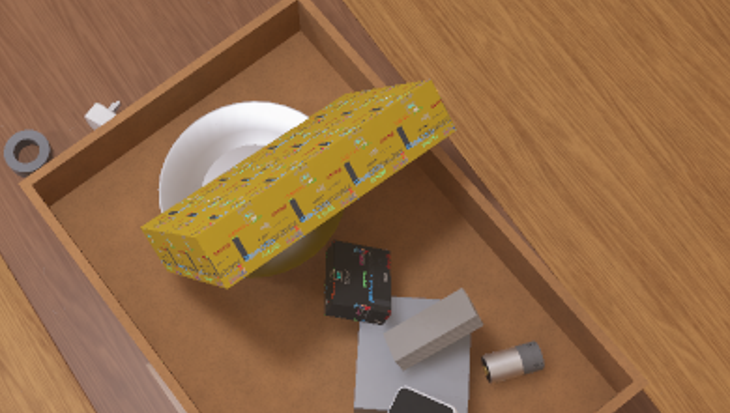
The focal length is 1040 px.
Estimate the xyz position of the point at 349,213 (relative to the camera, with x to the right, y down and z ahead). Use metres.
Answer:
(-0.019, 0.009, 1.222)

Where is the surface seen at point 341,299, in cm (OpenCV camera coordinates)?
(-2.5, 10.0, 109.7)

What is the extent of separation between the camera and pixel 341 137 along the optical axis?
3.327ft

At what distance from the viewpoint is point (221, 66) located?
1239 mm

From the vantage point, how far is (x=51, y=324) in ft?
3.849

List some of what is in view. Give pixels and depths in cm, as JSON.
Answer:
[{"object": "battery", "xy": [511, 363], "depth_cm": 112.9}, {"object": "block", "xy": [433, 329], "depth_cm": 108.5}, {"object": "box", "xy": [358, 283], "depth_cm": 111.6}]

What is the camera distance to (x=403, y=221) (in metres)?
1.220

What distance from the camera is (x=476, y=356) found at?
3.822 ft

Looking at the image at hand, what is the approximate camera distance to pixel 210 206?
102.8 cm

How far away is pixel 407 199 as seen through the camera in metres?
1.229

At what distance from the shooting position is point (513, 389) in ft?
3.780
